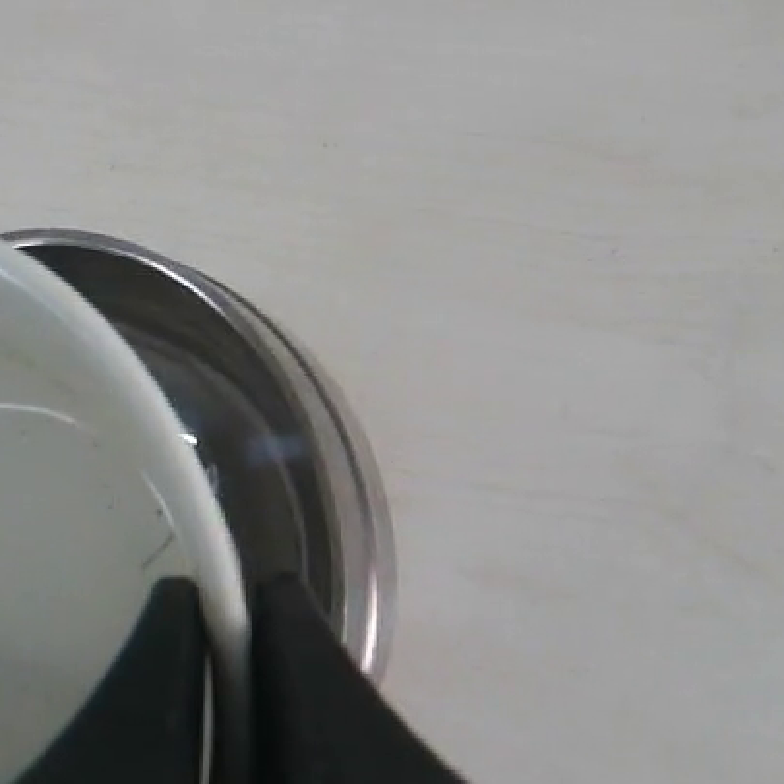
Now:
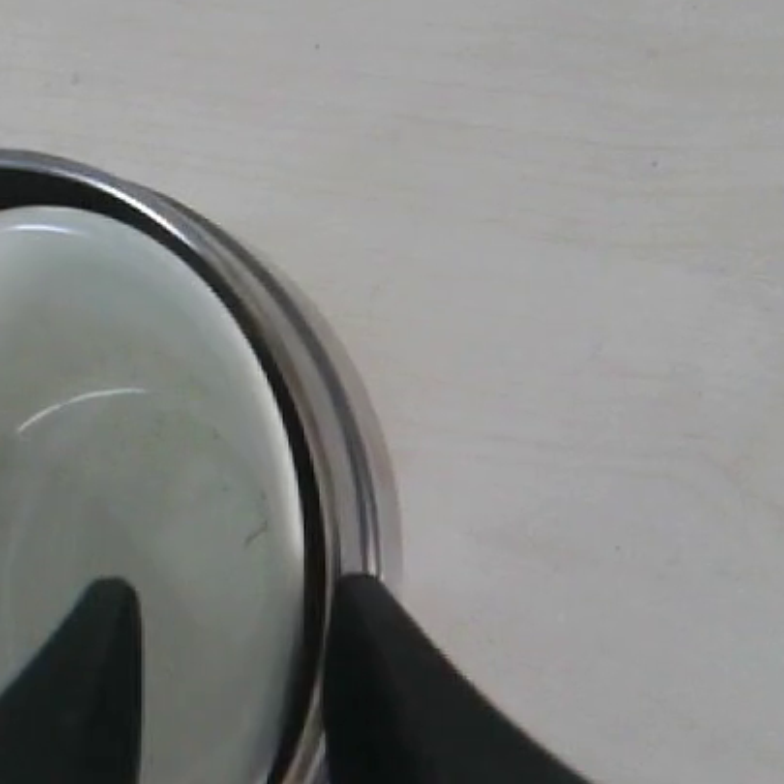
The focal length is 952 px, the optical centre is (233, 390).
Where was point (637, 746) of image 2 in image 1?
[606, 760]
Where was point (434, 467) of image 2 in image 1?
[427, 511]
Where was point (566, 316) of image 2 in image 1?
[541, 380]
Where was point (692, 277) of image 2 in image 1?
[648, 348]
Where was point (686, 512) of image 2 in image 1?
[646, 551]
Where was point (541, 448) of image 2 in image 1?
[520, 494]
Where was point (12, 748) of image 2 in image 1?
on the gripper
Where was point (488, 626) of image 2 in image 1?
[475, 652]
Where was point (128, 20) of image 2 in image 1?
[162, 117]
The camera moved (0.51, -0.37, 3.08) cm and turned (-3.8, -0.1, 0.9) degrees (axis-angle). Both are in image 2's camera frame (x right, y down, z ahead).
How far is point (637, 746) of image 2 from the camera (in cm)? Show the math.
Match in image 1: (606, 760)
Lens distortion: small
Without the rotation = (606, 760) rotated by (3.8, 0.1, -0.9) degrees = (605, 684)
Disparity in y = 684 - 746 = -62 px
Pixels from centre = 684 - 390 = 294 px
Depth = (focal length * move down - pixels from centre * move ahead) / disparity = (952 * (-0.37) - 294 * 3.08) / (-62) = (-352.24 - 905.52) / (-62) = -1257.76 / (-62) = 20.3 cm
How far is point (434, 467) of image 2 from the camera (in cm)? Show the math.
Match in image 1: (427, 511)
Lens distortion: small
Without the rotation = (427, 511) rotated by (3.8, 0.1, -0.9) degrees = (429, 444)
Disparity in y = 444 - 467 = -23 px
Pixels from centre = 444 - 390 = 54 px
Depth = (focal length * move down - pixels from centre * move ahead) / disparity = (952 * (-0.37) - 54 * 3.08) / (-23) = (-352.24 - 166.32) / (-23) = -518.56 / (-23) = 22.5 cm
